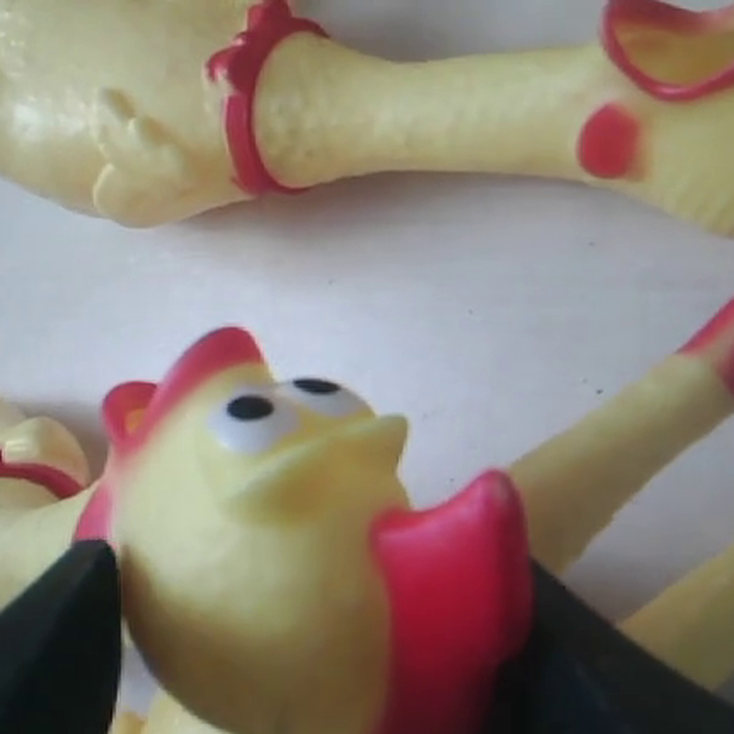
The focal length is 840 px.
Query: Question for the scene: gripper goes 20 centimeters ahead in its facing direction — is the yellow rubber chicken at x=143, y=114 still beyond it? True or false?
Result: false
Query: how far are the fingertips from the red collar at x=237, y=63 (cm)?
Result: 14.3 centimeters away.
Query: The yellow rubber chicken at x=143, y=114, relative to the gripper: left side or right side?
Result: Hmm, left.
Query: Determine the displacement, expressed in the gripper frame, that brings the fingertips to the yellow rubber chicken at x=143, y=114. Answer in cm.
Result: You'd move 3.6 centimeters left, 5.8 centimeters up and 12.9 centimeters forward.
